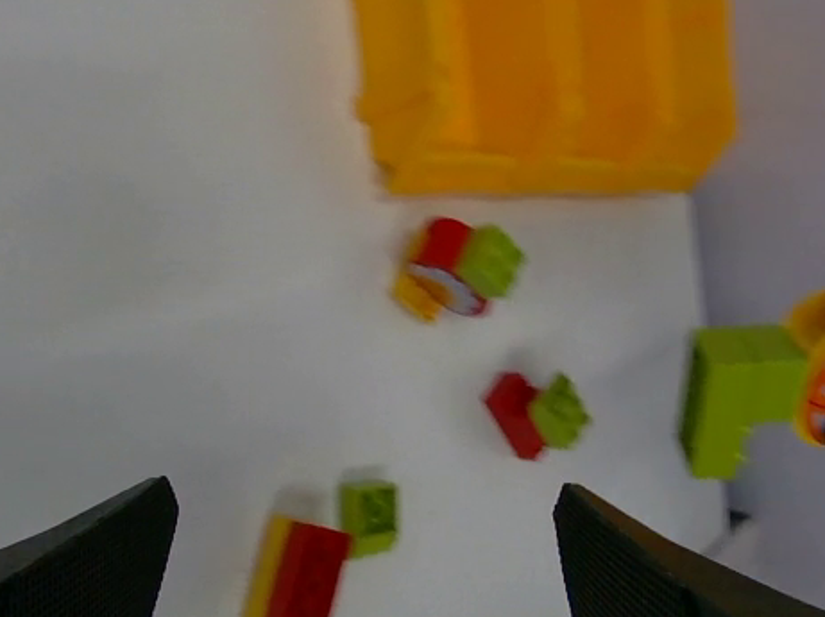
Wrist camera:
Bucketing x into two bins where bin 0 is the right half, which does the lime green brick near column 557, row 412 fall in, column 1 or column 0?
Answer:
Column 0.
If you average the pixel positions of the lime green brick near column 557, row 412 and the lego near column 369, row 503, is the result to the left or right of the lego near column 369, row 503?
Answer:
Right.
